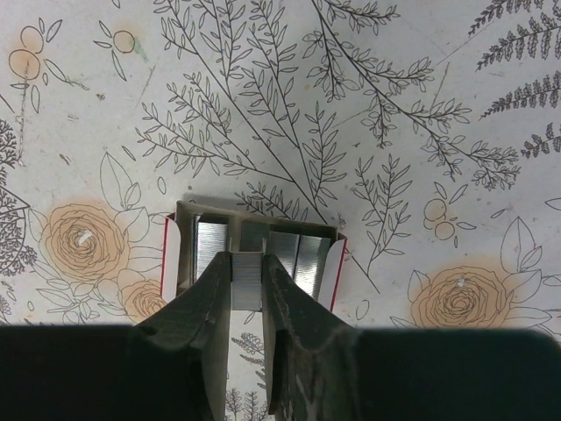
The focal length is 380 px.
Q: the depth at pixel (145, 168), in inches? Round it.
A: About 6 in.
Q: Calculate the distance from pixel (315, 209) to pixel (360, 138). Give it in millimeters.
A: Roughly 34 mm.
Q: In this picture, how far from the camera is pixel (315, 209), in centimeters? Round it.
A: Roughly 16 cm from the viewpoint.
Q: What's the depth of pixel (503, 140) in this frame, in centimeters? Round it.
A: Approximately 15 cm.
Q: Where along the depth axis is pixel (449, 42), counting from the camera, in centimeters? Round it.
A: Close to 14 cm.
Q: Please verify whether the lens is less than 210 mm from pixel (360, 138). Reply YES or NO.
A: YES
